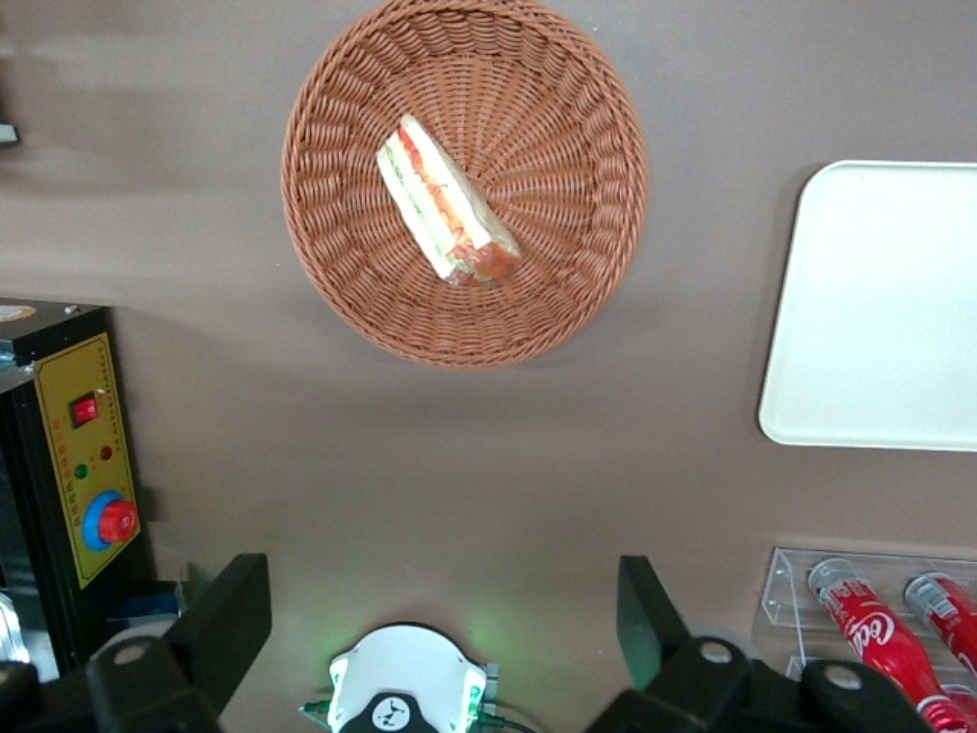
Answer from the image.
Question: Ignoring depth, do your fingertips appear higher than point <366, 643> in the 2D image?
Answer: Yes.

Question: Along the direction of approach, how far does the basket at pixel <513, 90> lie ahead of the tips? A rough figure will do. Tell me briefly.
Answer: Still 36cm.

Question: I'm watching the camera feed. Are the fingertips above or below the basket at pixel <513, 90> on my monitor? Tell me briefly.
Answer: The fingertips appear below the basket at pixel <513, 90> in the photo.

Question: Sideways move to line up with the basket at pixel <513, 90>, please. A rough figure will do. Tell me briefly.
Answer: Just about 3cm to the right.

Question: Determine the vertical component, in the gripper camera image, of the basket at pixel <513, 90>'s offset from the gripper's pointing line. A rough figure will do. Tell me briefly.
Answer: 23cm up in the wrist view.

